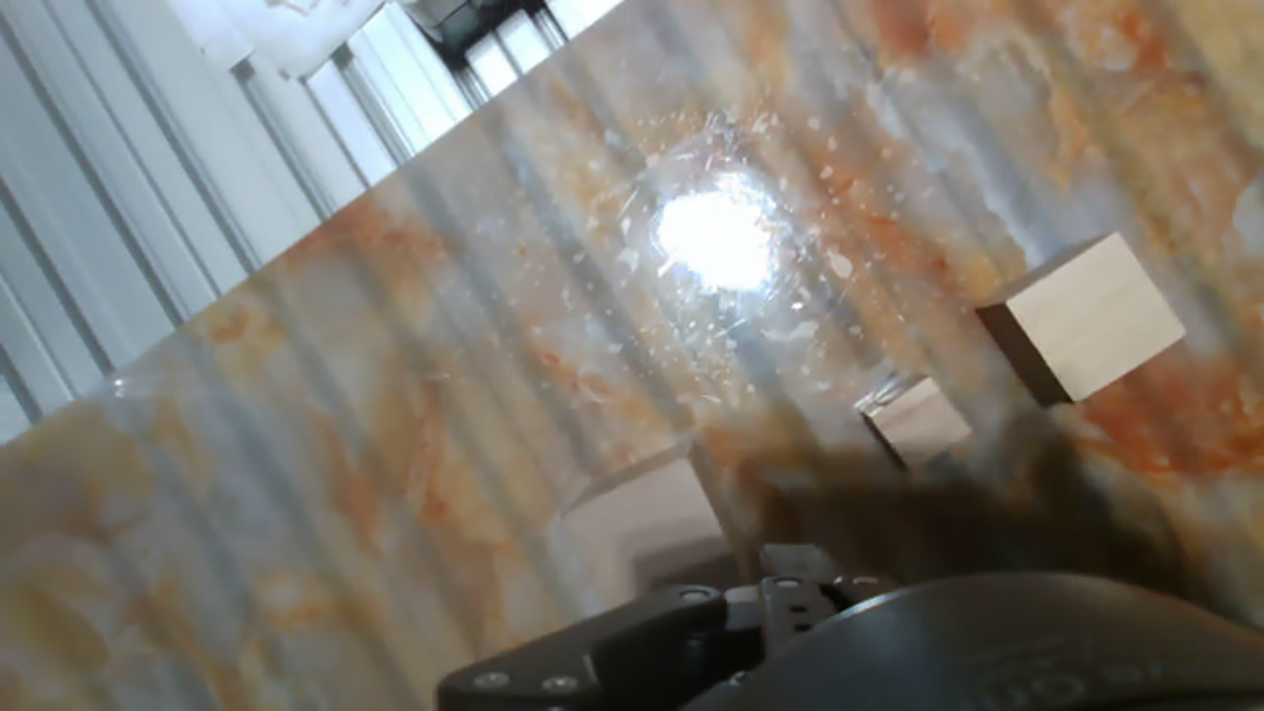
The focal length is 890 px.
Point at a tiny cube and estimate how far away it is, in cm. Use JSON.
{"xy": [1081, 322], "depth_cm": 35.0}
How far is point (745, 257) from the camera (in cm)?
40.8
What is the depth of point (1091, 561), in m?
0.398
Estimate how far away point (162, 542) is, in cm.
43.8
